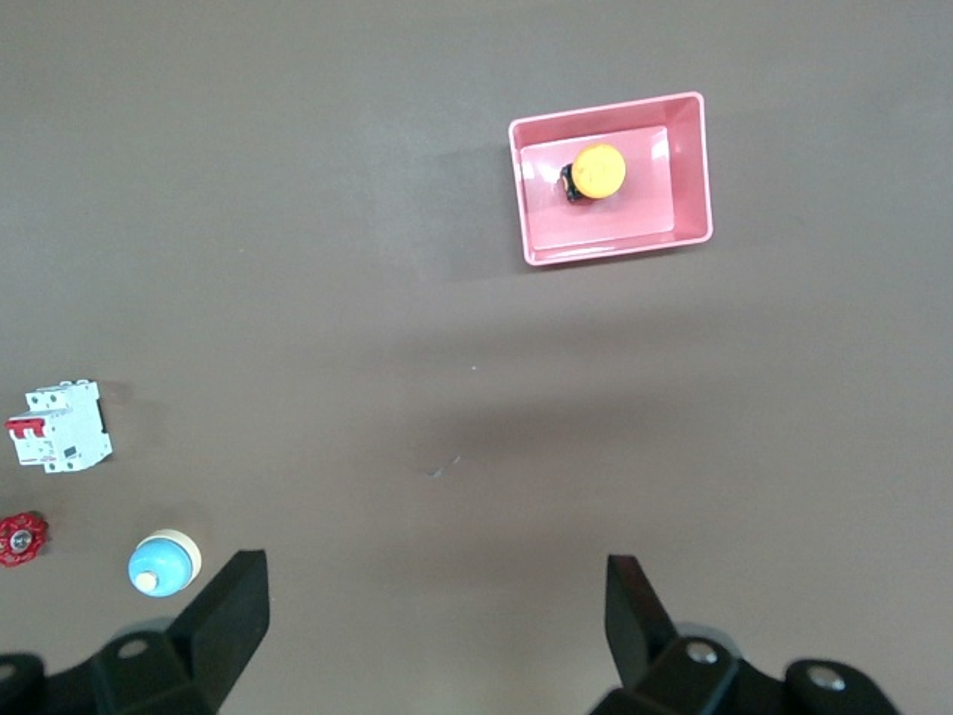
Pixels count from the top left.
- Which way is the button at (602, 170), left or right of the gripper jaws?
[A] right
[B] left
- [A]
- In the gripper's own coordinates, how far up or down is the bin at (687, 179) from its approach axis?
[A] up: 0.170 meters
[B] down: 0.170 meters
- [A]
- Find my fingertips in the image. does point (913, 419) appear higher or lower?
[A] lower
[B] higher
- [B]
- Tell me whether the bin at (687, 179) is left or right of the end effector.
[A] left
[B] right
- [B]
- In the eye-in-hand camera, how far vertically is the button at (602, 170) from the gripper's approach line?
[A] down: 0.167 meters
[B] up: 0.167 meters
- [B]
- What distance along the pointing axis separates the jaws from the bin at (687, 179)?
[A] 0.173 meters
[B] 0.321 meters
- [B]
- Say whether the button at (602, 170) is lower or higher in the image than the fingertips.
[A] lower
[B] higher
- [B]
